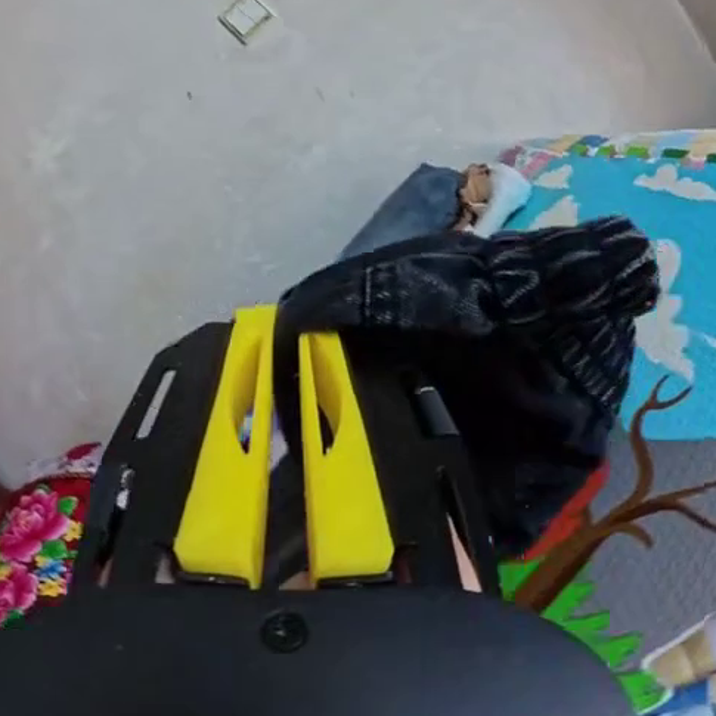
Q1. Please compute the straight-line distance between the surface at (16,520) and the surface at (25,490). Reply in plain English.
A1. Somewhere around 16.1 cm.

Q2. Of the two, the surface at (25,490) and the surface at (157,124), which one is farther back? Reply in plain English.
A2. The surface at (25,490), by depth.

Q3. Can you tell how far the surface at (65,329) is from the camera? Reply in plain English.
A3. 132.3 cm, roughly.

